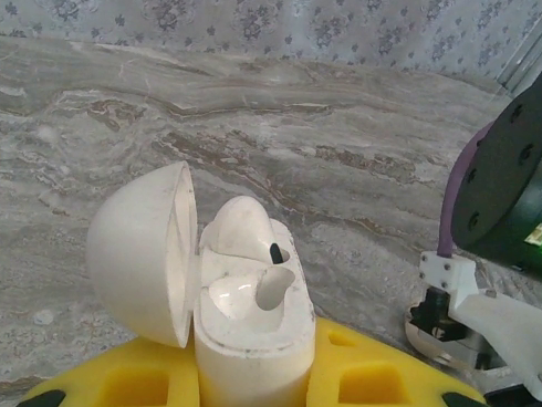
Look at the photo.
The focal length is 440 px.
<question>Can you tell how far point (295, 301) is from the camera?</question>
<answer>72 millimetres</answer>
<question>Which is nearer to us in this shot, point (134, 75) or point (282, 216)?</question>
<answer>point (282, 216)</answer>
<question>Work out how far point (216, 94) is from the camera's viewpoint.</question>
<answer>474 millimetres</answer>
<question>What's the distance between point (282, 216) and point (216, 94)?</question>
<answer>180 millimetres</answer>
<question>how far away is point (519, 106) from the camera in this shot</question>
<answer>131 millimetres</answer>
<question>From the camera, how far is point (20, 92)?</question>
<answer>371 millimetres</answer>
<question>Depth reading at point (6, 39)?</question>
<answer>418 millimetres</answer>
